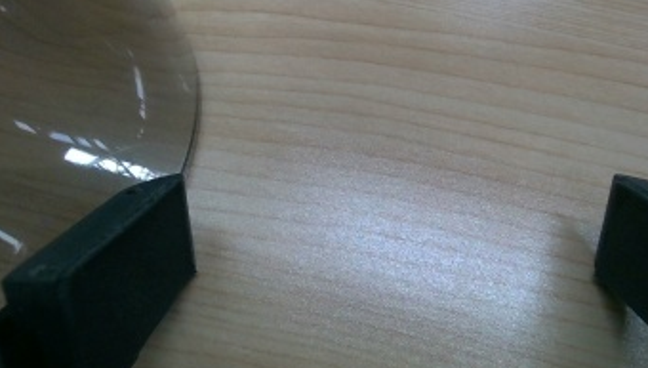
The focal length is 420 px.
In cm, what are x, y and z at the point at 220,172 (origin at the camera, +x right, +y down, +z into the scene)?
(-2.8, -0.3, 11.5)

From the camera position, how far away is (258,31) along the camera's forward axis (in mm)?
133

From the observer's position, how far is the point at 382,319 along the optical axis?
100mm

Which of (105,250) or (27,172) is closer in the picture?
(105,250)

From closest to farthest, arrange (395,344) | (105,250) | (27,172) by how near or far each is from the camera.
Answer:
(105,250)
(395,344)
(27,172)

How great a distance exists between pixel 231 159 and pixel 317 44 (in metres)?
0.046

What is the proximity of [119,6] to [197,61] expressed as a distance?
3.8 centimetres

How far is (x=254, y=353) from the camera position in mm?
99

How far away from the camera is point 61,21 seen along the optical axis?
140 millimetres

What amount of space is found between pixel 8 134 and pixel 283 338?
9.8 cm

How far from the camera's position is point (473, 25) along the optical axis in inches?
5.09

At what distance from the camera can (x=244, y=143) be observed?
11.8 centimetres

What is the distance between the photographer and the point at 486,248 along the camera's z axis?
10.4 centimetres

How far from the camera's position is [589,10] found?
0.129 meters

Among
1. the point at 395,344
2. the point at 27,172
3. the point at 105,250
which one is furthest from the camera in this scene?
the point at 27,172

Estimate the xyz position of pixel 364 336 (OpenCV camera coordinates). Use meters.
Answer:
(0.010, 0.036, 0.099)

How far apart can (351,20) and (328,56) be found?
0.017m

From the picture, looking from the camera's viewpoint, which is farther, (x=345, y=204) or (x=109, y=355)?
(x=345, y=204)

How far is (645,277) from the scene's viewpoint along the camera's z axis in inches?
2.83

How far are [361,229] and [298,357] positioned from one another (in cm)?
3.4

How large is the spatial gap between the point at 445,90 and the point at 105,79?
10.3 centimetres

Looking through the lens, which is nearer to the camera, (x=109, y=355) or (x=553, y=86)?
(x=109, y=355)

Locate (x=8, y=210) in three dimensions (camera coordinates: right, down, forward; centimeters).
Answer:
(-8.2, 0.7, 11.5)
